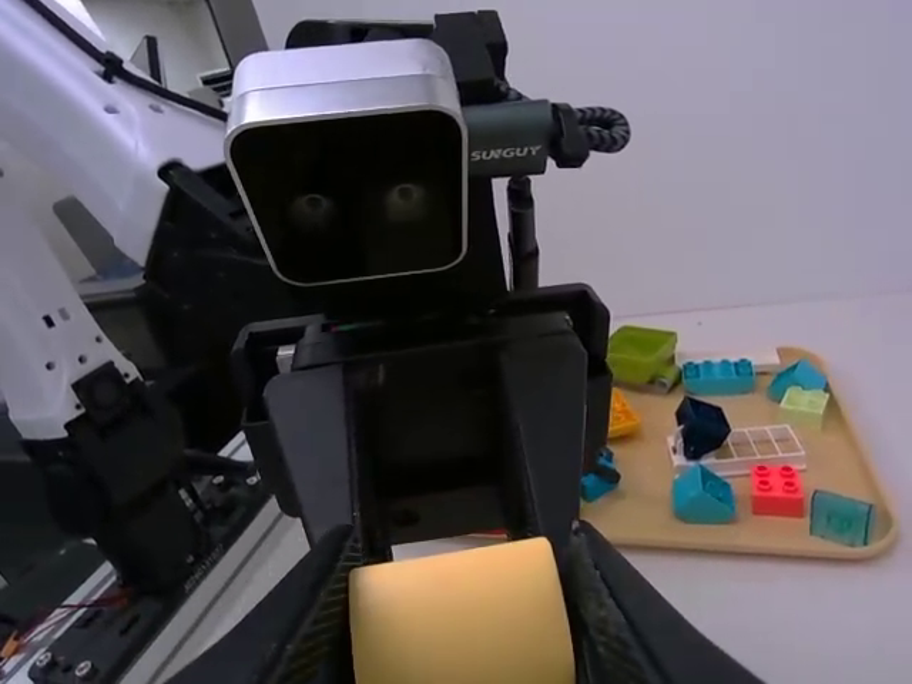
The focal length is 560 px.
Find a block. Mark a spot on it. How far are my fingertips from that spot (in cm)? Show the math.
Where the fingertips would meet: at (461, 553), depth ≈ 9.5 cm
Block: at (463, 614), depth ≈ 8.2 cm
Ahead = object depth - fingertip depth = 8.2 - 9.5 = -1.3 cm
Right of the fingertips ≈ 0.0 cm
Down from the fingertips ≈ 0.4 cm
Total distance = √(ahead² + right² + down²) = √((-1.3)² + 0.0² + 0.4²) = 1.4 cm
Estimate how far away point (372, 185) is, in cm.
10.9
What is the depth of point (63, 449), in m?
0.347
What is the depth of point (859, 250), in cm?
62.4
